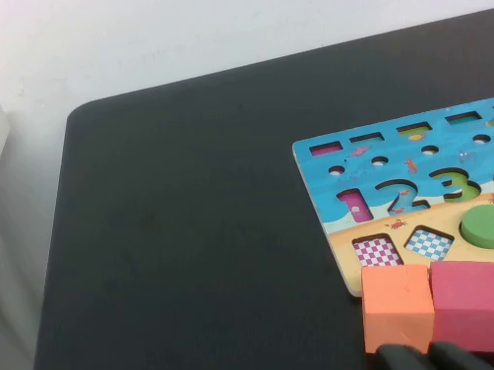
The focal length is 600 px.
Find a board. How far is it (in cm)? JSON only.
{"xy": [394, 185], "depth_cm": 44.8}
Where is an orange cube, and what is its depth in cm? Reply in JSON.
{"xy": [398, 305], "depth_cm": 32.1}
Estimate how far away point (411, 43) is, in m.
0.616
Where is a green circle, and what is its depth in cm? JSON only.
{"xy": [480, 228], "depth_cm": 38.3}
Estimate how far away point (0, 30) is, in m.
0.612
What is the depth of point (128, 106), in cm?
63.3
